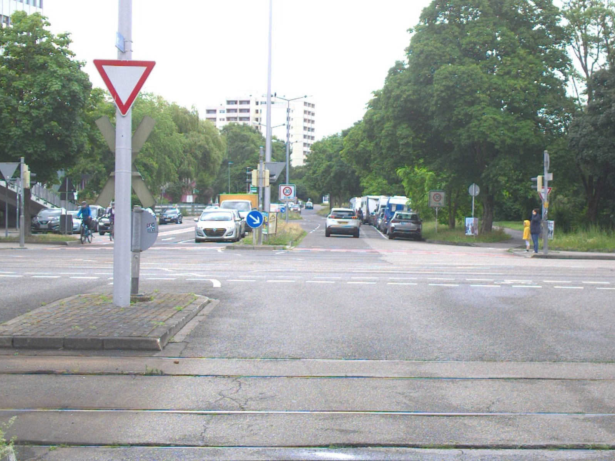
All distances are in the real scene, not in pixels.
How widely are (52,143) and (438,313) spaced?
35698mm

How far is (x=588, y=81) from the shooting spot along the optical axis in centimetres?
6449

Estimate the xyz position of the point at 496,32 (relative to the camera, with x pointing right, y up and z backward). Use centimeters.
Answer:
(944, 982, -6569)

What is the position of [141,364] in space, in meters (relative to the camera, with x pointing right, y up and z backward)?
(-1.60, -1.28, -12.65)

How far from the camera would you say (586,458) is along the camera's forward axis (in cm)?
818

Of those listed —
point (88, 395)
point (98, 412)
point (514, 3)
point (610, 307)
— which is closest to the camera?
point (98, 412)

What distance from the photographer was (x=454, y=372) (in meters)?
12.4

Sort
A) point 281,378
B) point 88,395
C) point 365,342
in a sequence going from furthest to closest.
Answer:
1. point 365,342
2. point 281,378
3. point 88,395

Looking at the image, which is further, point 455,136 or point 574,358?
point 455,136

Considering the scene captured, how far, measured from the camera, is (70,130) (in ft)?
168

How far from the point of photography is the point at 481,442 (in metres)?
8.74

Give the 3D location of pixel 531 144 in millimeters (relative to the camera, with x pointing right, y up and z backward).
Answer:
(11055, 4221, -65022)

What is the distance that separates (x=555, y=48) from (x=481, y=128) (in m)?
7.62

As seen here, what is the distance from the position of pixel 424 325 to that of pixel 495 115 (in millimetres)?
48575

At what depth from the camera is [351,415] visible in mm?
9826

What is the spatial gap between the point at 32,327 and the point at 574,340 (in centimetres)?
610

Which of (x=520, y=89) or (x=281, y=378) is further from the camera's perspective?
(x=520, y=89)

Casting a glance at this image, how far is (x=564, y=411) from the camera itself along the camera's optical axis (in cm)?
1008

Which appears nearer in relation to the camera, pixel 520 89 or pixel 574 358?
pixel 574 358

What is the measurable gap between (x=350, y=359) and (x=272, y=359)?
2.61ft

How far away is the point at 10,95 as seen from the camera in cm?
4998

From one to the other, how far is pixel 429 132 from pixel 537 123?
7300 mm

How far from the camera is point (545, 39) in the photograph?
216 ft
